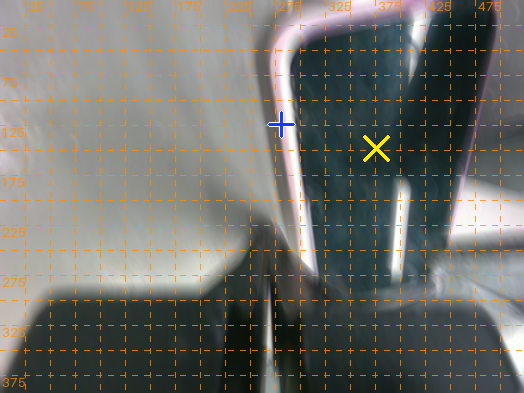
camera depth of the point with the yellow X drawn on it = 5.3 in.
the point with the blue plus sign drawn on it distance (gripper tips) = 2.2 in.
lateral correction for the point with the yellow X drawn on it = Right.
